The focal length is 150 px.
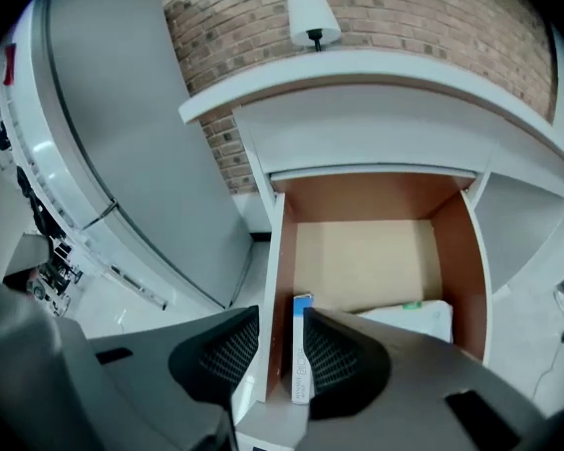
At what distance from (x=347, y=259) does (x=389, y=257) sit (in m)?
0.09

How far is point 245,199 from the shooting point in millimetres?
933

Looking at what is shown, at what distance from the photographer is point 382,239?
27.6 centimetres

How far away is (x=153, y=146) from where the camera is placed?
37.7 cm

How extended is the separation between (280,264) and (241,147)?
0.73 meters

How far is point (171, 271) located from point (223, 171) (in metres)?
0.63

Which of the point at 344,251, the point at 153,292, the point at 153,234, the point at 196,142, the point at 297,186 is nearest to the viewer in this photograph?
the point at 297,186

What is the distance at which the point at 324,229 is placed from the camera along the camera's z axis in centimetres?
31.2

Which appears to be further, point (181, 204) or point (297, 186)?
point (181, 204)

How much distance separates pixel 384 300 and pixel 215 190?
78.5cm

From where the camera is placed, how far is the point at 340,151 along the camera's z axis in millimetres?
132

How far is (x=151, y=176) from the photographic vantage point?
0.38m

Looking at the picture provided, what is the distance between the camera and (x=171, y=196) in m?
0.46

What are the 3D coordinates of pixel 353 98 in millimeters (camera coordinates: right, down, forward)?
(54, -98, 90)

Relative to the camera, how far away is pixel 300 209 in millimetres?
267

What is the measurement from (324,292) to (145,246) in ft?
1.62

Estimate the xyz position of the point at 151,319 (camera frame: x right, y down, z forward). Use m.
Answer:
(-0.893, 0.634, 0.732)

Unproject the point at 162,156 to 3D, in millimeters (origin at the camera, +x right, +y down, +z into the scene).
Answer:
(-407, -241, 417)

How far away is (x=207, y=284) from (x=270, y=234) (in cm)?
58.1

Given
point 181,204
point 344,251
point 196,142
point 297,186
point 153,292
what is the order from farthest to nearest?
point 153,292 > point 196,142 > point 181,204 > point 344,251 > point 297,186

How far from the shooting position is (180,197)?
0.50 meters

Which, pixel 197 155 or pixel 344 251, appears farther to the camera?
pixel 197 155
